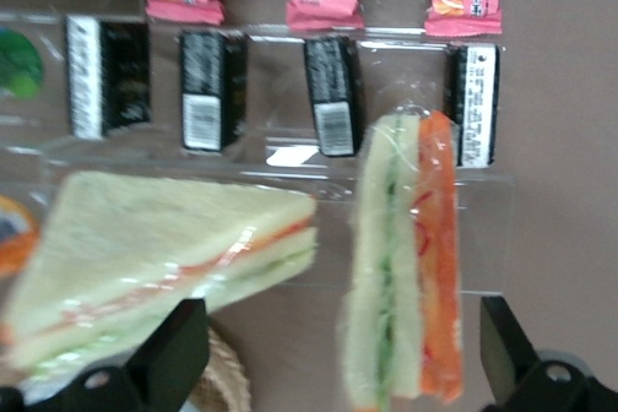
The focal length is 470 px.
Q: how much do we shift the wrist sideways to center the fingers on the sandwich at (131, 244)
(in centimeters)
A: 10.9 left
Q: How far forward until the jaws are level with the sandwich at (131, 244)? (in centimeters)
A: 7.0
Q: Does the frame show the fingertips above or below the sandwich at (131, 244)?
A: below
